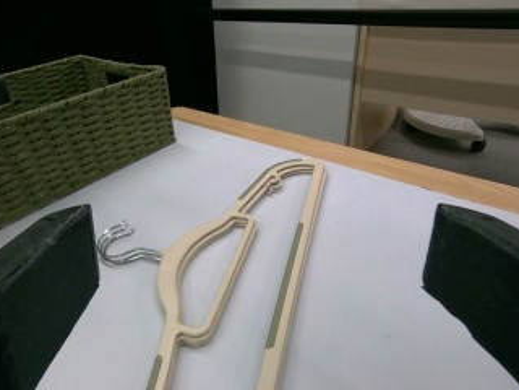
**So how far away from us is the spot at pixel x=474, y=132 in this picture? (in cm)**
Looks like 172.4 cm.

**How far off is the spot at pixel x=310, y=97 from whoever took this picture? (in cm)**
I'd say 161.1 cm.

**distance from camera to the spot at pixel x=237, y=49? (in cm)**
Its depth is about 166.2 cm.

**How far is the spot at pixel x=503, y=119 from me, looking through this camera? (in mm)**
About 1299 mm.

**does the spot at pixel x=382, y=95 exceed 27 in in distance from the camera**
Yes.

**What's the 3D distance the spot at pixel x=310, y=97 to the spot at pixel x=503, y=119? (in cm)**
Straight line: 71.4 cm.

